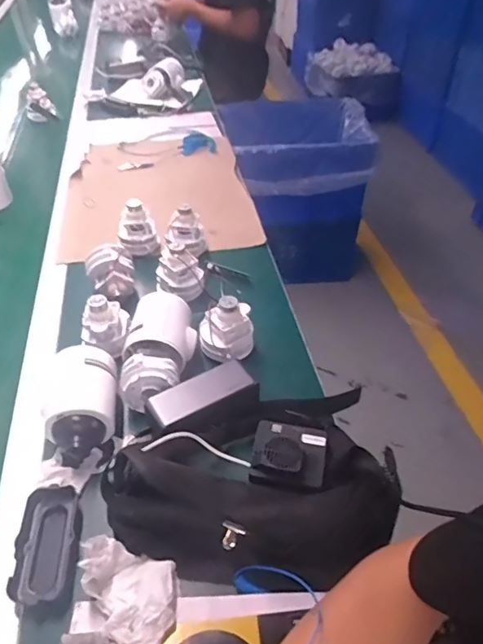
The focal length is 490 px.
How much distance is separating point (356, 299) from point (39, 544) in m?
1.71

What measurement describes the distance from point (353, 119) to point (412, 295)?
0.73 metres

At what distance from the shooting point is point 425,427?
155.1 centimetres

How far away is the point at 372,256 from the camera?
6.994 ft

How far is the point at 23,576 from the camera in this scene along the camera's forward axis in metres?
0.45

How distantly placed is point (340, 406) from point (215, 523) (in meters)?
0.23

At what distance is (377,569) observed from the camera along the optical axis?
40.9 cm

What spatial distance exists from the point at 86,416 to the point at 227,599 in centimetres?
23.5

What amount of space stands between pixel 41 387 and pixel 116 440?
0.393 feet

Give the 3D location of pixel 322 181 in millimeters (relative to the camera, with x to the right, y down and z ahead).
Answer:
(290, -503, 1768)

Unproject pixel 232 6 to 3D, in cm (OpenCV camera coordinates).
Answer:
(-3.0, -102.1, 160.1)

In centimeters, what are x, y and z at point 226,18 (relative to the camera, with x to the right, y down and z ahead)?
(-5.0, -103.2, 168.3)

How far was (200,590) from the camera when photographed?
46.1 cm

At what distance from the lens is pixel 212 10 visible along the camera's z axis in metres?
1.69

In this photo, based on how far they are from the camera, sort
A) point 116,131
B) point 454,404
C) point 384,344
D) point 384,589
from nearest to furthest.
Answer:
point 384,589 → point 116,131 → point 454,404 → point 384,344

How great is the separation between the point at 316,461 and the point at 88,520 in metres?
0.26

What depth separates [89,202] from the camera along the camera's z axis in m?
1.00

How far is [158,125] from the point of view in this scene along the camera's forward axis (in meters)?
1.36

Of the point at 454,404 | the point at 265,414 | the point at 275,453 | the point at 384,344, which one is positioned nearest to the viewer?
the point at 275,453

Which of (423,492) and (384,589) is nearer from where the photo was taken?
(384,589)

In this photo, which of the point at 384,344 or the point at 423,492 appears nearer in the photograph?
the point at 423,492

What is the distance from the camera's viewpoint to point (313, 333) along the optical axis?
71.89 inches

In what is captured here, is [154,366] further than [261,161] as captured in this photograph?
No
